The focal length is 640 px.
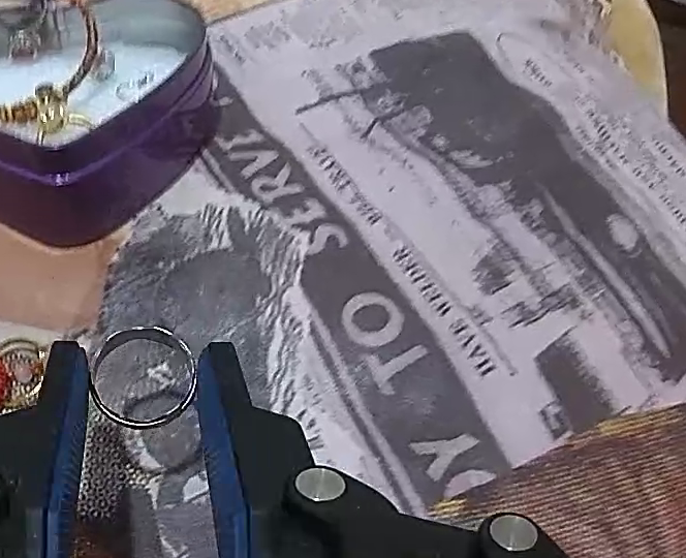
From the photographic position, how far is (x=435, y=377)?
15.7 cm

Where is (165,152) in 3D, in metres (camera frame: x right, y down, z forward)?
(-0.051, -0.037, 0.179)

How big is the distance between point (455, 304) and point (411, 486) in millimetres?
52

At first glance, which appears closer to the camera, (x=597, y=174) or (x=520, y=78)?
(x=597, y=174)

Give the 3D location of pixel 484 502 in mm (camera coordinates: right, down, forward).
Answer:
(35, 50, 139)

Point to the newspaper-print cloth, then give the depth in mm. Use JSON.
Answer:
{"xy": [517, 195], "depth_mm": 207}

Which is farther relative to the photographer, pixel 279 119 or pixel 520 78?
pixel 520 78

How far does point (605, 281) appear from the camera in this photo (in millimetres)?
189

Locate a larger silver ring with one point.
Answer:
(144,375)

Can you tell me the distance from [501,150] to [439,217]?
48mm

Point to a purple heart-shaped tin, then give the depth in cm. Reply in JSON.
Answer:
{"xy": [64, 169], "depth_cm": 14.8}

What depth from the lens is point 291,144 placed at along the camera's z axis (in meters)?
0.211

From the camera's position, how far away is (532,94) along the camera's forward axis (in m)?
0.249

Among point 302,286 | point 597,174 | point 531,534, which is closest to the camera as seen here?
point 531,534

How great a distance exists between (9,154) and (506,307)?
141mm

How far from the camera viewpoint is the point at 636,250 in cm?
20.3

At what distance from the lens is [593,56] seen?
0.303 metres

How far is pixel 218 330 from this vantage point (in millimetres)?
158

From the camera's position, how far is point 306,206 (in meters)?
0.189

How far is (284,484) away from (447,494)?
0.218 ft
